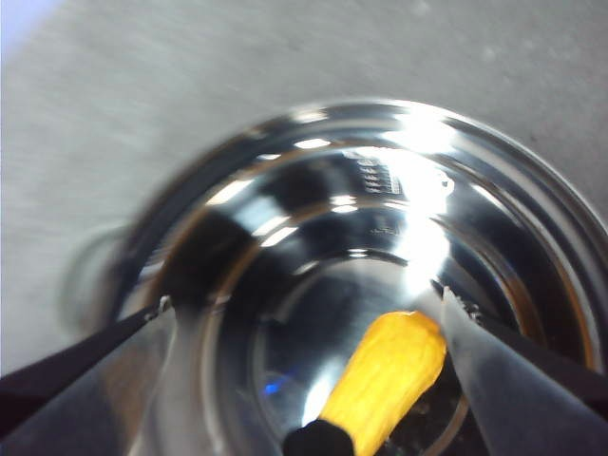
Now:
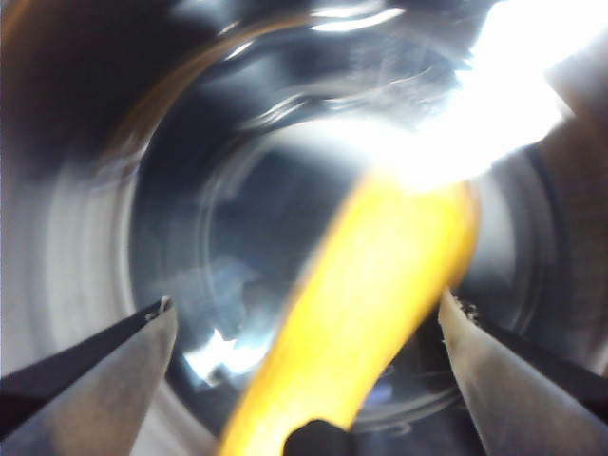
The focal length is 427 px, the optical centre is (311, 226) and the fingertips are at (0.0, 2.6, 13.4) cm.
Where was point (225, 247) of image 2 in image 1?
[274, 363]
